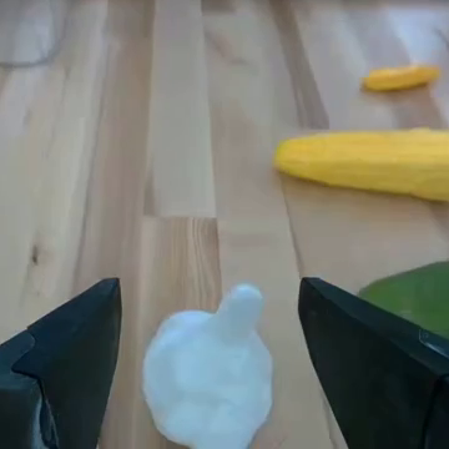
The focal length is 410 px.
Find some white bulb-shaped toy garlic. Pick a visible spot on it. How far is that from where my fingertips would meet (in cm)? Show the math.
Where the fingertips would meet: pixel (210, 298), depth ≈ 11.0 cm
White bulb-shaped toy garlic: pixel (210, 372), depth ≈ 15.2 cm
Forward = object depth − fingertip depth = 15.2 − 11.0 = 4.2 cm
Right of the fingertips ≈ 0.4 cm
Down from the fingertips ≈ 3.5 cm
Total distance = √(forward² + right² + down²) = √(4.2² + 0.4² + 3.5²) = 5.5 cm
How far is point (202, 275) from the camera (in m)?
0.221
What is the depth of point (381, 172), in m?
0.239
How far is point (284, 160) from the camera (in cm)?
25.1
